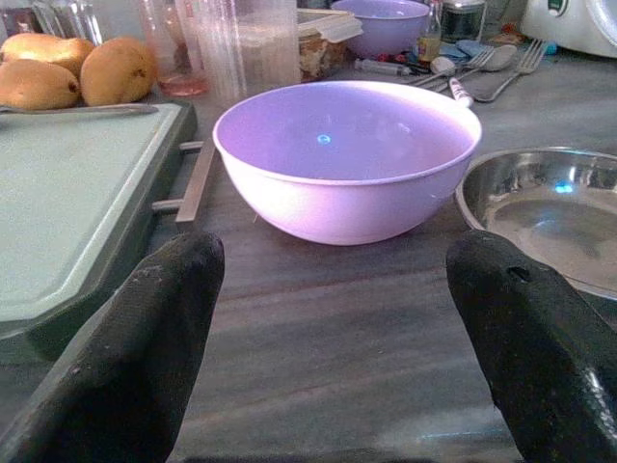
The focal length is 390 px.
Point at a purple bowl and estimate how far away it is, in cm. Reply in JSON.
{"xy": [342, 159], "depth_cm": 25.3}
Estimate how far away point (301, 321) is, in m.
0.18
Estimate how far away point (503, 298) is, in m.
0.07
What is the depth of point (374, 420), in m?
0.14
